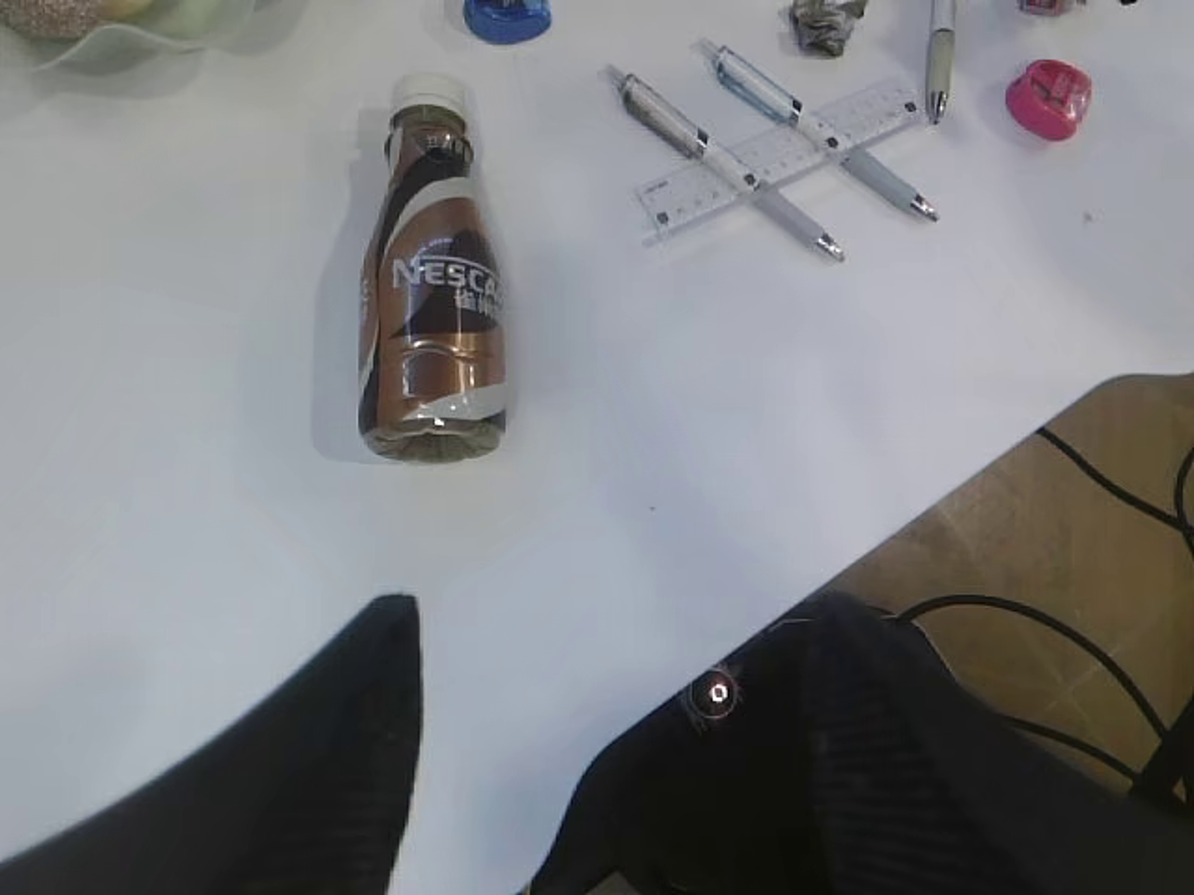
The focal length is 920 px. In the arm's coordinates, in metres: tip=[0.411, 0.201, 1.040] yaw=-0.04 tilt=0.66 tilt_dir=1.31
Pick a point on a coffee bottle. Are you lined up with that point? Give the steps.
Coffee bottle: pixel (433, 353)
Where the gripper would land if it went straight down: (497, 668)
Offset right in the image: about -0.032 m
Offset up in the image: about 0.114 m
Image right, in the arm's axes = (cos(yaw), sin(yaw)) = (cos(-0.04), sin(-0.04)) = (0.999, -0.040)
Image up, in the arm's axes = (-sin(yaw), cos(yaw)) = (0.040, 0.999)
Move = offset right * image right + offset up * image up = -0.032 * (0.999, -0.040) + 0.114 * (0.040, 0.999) = (-0.027, 0.115) m
Goal = tip + move = (0.411, 0.201) + (-0.027, 0.115) = (0.384, 0.316) m
Length of the move = sqrt((-0.027)^2 + 0.115^2) = 0.118 m
Lined up (within 0.02 m)? 0.118 >= 0.02, so no
